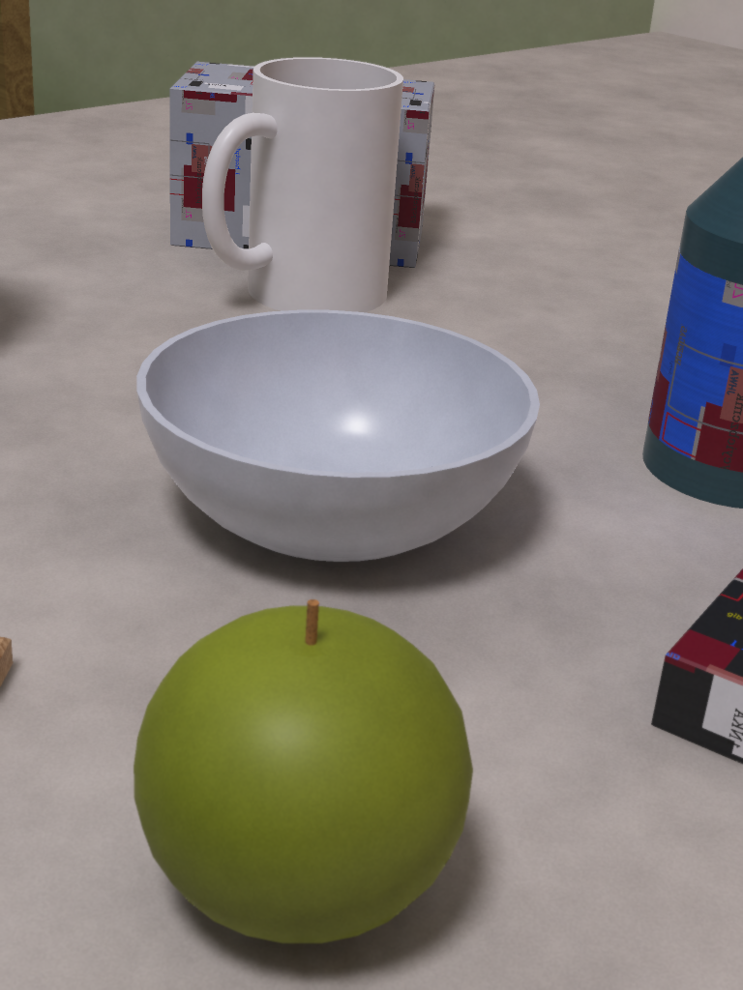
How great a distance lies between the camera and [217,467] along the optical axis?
419 mm

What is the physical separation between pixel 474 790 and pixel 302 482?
104 mm

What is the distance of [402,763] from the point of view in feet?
0.938

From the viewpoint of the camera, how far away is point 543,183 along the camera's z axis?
88.8 centimetres

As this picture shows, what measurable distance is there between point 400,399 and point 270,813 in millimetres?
267

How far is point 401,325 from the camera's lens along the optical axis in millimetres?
521

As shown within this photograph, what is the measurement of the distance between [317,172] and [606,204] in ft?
0.942

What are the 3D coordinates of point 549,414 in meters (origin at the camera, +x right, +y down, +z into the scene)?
(0.074, -0.034, 0.579)

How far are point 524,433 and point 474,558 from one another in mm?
53

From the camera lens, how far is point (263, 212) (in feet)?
2.123

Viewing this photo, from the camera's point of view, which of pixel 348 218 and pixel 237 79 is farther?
pixel 237 79

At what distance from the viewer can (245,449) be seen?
20.05 inches

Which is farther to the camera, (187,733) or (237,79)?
(237,79)

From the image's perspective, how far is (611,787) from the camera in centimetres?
37.2

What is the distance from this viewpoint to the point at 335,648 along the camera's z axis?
29.8 cm

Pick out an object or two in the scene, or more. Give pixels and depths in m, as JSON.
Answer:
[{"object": "bowl", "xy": [336, 422], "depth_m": 0.525}]

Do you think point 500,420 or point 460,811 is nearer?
point 460,811

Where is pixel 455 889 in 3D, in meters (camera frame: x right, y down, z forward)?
(0.020, 0.095, 0.335)
